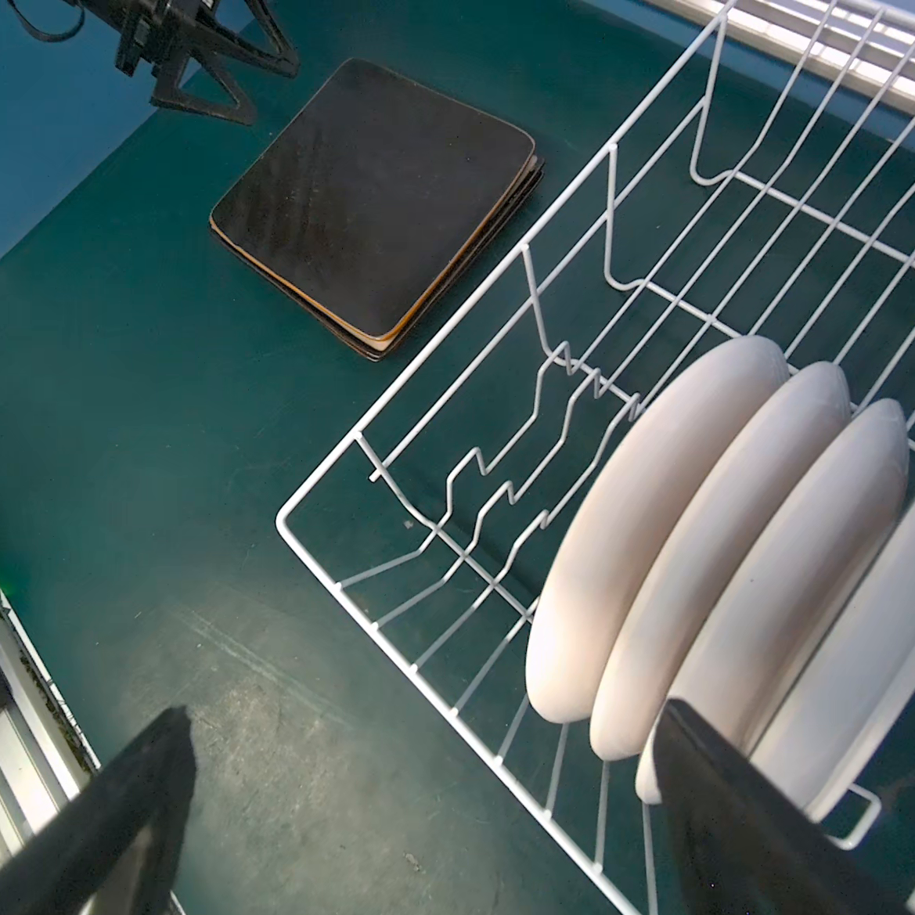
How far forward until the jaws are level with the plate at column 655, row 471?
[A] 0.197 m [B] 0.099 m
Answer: B
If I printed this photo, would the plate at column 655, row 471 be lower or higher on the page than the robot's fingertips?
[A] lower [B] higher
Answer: B
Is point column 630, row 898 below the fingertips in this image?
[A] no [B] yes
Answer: B
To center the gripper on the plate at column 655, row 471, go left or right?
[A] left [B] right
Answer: B
